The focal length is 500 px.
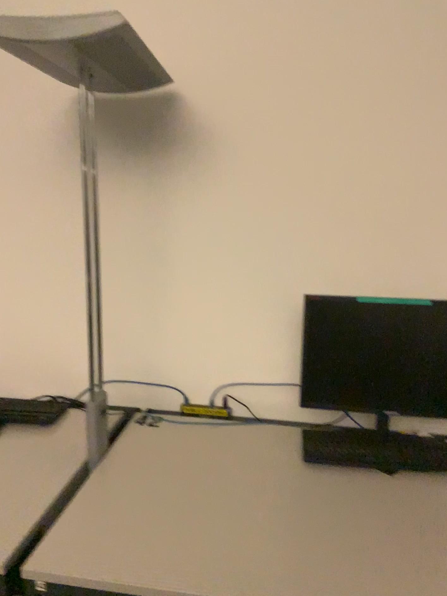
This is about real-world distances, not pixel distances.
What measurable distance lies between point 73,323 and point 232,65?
1116 millimetres

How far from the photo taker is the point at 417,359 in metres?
1.54

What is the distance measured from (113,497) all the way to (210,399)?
25.9 inches

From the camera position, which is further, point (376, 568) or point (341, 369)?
point (341, 369)

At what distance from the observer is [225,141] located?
1.73 m

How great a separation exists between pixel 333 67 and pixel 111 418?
1.43 m

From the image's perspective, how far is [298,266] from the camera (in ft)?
5.87

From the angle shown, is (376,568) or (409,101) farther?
(409,101)

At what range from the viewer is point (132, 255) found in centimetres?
187

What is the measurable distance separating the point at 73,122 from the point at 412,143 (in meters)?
1.17

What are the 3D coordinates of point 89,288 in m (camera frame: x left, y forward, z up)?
(0.51, 1.91, 0.04)

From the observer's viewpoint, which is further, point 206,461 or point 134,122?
point 134,122

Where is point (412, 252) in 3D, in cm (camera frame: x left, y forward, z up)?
(-64, 172, 15)

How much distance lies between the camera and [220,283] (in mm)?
1849

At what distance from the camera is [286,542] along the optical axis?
1.20 meters

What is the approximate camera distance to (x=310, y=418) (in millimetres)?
1844

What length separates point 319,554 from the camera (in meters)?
1.16

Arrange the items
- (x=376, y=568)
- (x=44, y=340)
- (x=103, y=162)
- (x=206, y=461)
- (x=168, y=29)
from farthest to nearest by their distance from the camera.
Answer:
(x=44, y=340), (x=103, y=162), (x=168, y=29), (x=206, y=461), (x=376, y=568)

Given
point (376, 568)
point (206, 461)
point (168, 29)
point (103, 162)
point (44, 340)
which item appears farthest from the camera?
point (44, 340)

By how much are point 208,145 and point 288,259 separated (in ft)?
1.60

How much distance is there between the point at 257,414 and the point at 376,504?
64 cm

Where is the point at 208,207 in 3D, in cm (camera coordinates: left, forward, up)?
(5, 179, 32)

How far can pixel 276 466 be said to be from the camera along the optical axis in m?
1.51
